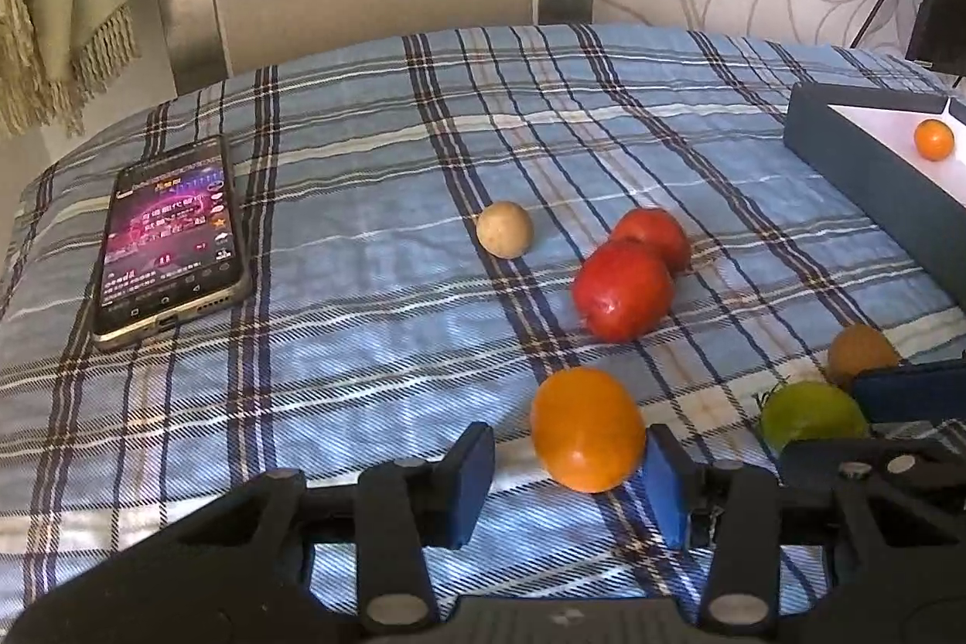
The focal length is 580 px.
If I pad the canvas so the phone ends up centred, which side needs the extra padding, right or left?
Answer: left
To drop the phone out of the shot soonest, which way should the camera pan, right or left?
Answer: right
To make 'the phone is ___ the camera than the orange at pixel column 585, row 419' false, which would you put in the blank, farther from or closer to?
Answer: closer to
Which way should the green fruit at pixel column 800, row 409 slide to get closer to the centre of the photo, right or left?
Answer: left
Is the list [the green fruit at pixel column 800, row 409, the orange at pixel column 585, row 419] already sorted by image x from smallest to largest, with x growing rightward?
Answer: no
